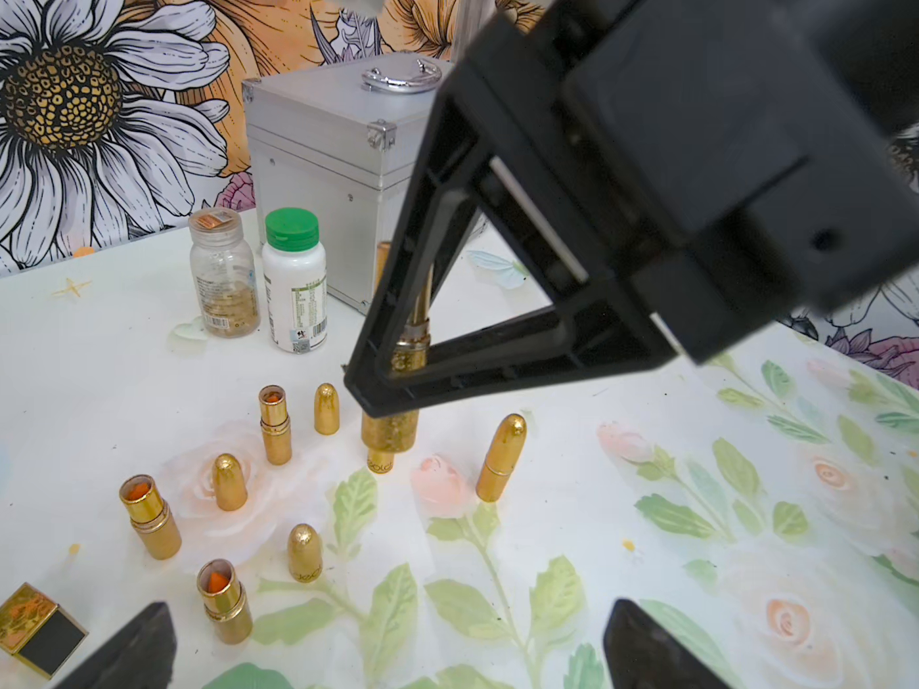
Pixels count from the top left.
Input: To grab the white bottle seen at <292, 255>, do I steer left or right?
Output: Left, judging by the image.
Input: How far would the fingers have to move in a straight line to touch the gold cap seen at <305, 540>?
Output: Distance is 16.2 cm.
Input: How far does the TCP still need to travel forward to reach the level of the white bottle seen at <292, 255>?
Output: Roughly 28.2 cm ahead of the tips.
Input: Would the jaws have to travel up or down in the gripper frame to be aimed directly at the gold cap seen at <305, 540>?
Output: The gripper should go down.
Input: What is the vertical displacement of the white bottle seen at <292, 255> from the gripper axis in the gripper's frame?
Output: You need 1.3 cm up.
